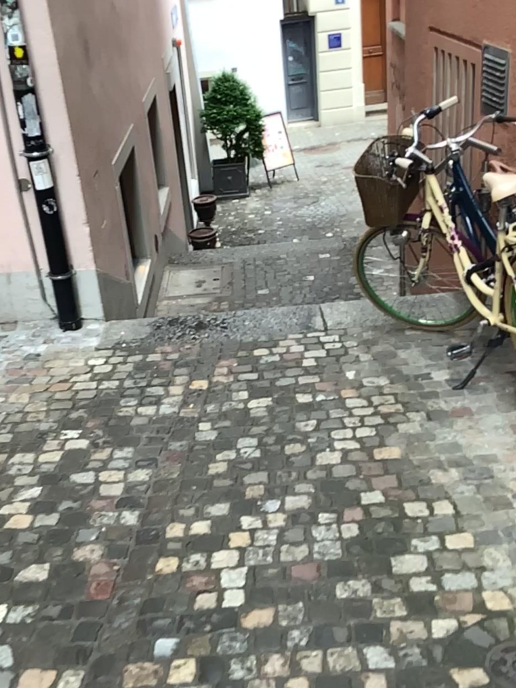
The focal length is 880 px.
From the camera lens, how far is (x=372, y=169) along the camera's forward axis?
4295 mm

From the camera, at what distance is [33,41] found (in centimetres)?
433

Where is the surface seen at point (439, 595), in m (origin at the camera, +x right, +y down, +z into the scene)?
(0.51, 0.71, 2.50)

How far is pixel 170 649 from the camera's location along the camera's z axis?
2.40 metres

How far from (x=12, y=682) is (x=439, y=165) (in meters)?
2.93

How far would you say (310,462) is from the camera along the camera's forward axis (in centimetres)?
331

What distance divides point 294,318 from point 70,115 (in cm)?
162

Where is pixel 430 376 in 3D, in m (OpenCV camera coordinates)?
(0.78, 0.15, 3.96)

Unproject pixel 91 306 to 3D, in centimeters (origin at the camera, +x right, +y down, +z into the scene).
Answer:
(-94, -22, 497)

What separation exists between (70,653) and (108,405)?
165 centimetres

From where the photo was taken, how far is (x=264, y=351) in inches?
175

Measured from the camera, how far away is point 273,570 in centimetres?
269

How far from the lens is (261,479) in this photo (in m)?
3.22

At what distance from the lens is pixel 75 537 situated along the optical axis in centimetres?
296

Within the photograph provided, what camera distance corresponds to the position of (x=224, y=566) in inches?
108

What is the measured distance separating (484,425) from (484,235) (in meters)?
0.95
